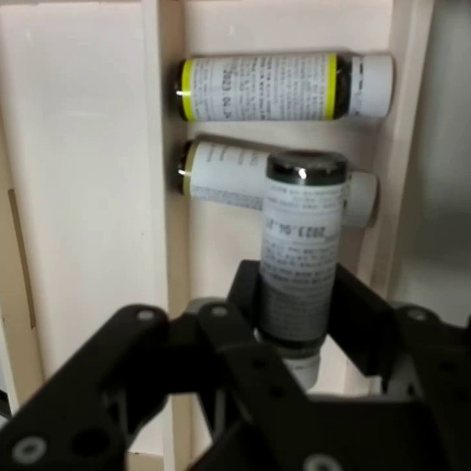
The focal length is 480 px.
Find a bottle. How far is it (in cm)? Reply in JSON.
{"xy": [282, 87], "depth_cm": 17.2}
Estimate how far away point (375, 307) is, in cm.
13.2
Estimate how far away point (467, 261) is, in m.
0.208
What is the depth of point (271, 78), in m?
0.173
